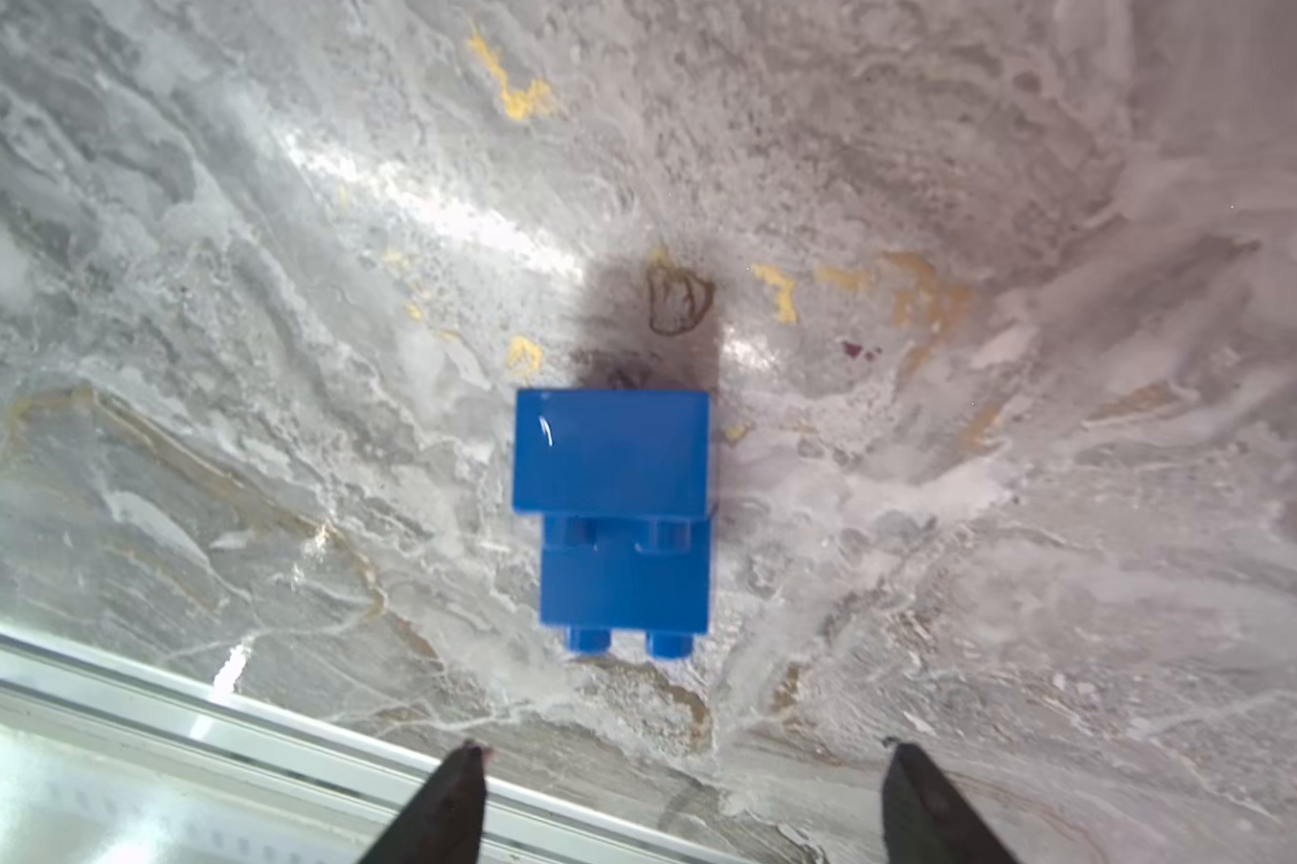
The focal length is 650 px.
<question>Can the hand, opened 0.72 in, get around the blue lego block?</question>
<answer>no</answer>
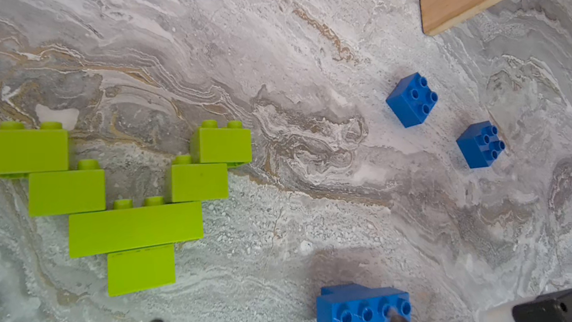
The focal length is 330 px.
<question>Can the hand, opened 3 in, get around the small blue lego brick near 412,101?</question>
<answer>yes</answer>
